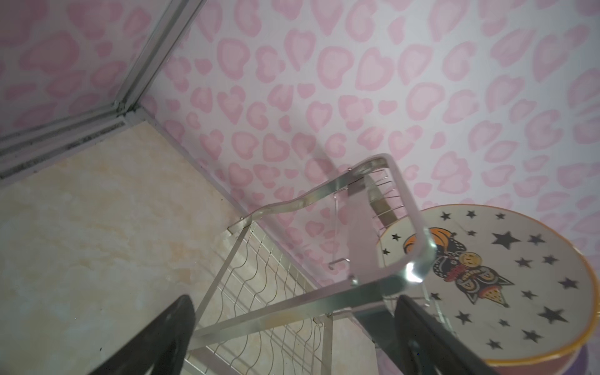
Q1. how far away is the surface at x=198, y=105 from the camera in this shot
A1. 49.8 centimetres

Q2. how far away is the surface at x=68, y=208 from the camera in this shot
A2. 31.9 centimetres

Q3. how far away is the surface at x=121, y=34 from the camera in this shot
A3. 34.9 centimetres

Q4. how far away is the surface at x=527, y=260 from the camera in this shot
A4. 25.1 centimetres

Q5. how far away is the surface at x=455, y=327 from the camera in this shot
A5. 23.6 centimetres

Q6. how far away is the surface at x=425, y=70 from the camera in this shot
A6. 40.2 centimetres

